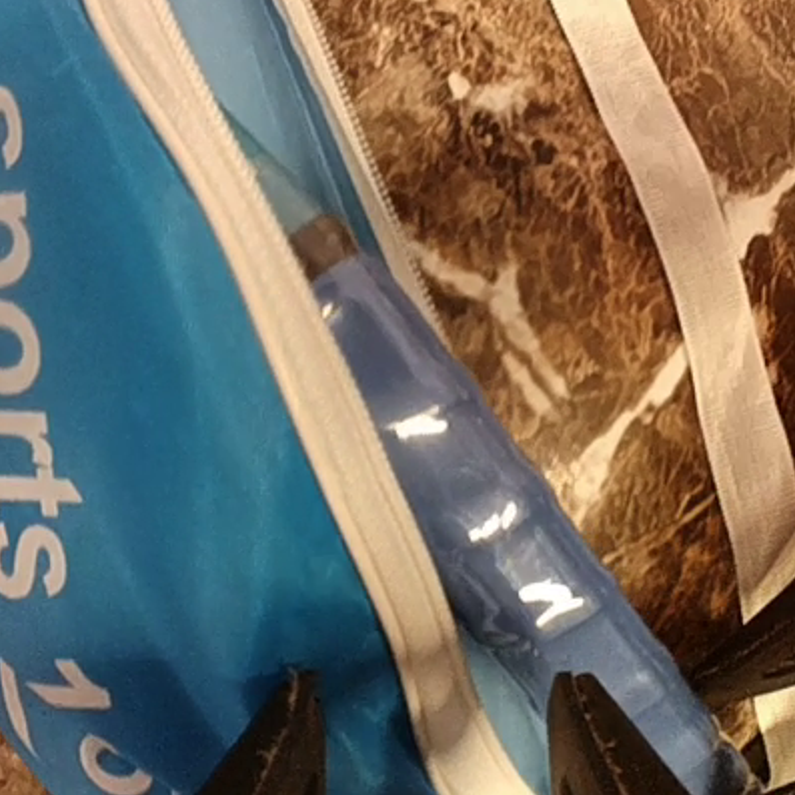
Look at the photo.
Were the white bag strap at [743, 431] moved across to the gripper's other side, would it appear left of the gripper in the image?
yes
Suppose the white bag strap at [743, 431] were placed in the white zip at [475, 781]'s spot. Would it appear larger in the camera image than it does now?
yes
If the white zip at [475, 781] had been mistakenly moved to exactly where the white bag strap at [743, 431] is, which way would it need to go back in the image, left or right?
left
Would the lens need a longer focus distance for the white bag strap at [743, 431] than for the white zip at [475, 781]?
yes
